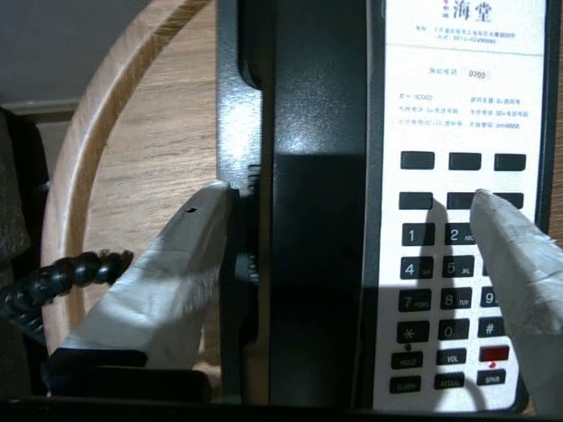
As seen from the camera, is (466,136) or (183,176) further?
(183,176)

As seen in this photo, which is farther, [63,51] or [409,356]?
[63,51]

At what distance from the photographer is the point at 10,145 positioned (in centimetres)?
66.8

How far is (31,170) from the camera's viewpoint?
75.4 centimetres

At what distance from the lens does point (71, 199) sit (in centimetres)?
20.2

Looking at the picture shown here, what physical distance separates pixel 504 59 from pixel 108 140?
0.628 feet

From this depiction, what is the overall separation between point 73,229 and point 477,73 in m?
0.20

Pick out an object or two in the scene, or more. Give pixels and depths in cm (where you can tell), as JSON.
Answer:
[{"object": "keys", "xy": [450, 269], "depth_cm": 12.4}, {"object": "black phone handset", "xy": [315, 204]}]

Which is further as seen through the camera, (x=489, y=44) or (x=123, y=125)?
(x=123, y=125)

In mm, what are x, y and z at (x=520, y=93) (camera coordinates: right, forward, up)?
(90, 136, 45)

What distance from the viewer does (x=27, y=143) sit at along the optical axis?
0.74 meters

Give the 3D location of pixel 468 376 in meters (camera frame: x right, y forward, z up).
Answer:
(0.065, 0.126, -0.058)

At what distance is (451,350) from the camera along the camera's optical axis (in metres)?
0.13

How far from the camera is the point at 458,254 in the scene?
12.3 centimetres

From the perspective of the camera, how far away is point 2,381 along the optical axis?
59.2 cm

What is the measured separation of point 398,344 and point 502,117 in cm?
9.1

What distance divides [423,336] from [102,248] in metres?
0.17

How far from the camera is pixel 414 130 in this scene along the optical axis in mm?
127
